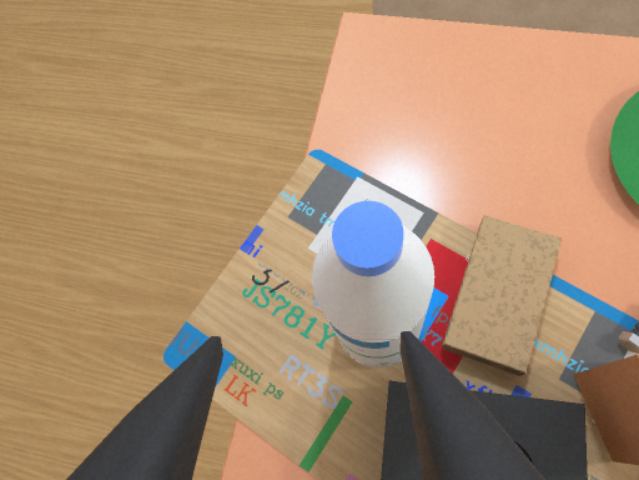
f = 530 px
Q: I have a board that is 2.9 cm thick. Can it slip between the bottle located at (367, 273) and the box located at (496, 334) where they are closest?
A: Nope.
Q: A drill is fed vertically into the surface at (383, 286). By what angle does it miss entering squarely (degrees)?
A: 65
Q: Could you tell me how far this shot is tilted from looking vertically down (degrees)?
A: 21
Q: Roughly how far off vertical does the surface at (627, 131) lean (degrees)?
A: 68
